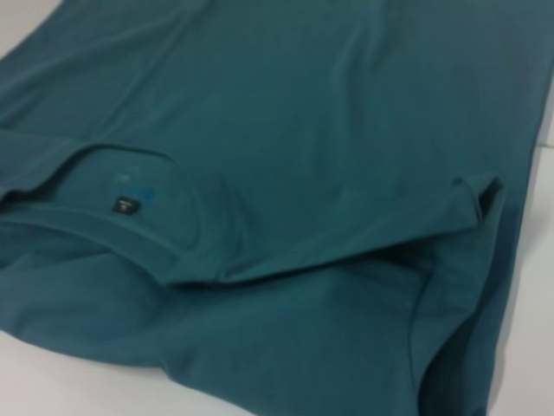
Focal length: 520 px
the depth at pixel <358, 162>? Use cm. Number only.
37.4
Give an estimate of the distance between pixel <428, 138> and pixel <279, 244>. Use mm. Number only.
135
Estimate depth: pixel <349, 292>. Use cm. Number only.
30.1
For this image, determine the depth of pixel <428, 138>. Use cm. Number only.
37.6
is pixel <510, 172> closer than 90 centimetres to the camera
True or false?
True.
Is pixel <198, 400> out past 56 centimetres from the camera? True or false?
False.
